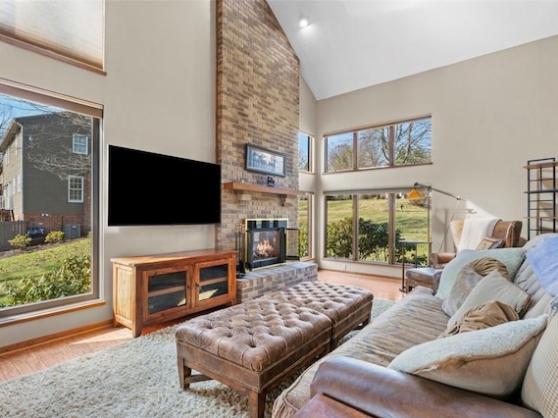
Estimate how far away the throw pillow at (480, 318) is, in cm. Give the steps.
Edges: (440, 336), (519, 315)
Actual size ≈ 34.0 cm
Size in pixels = √((519 - 440)² + (336 - 315)²) = 82 px
Focal length ≈ 300 px
Distance from the camera = focal length × actual size / size in pixels = 300 × 34.0 / 82 = 124.4 cm
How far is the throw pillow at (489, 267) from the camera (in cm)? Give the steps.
Edges: (468, 264), (507, 270)
Actual size ≈ 28.3 cm
Size in pixels = √((507 - 468)² + (270 - 264)²) = 39 px
Distance from the camera = focal length × actual size / size in pixels = 300 × 28.3 / 39 = 217.7 cm
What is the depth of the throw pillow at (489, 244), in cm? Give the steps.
Edges: (477, 246), (503, 243)
Actual size ≈ 33.4 cm
Size in pixels = √((503 - 477)² + (246 - 243)²) = 26 px
Distance from the camera = focal length × actual size / size in pixels = 300 × 33.4 / 26 = 385.4 cm
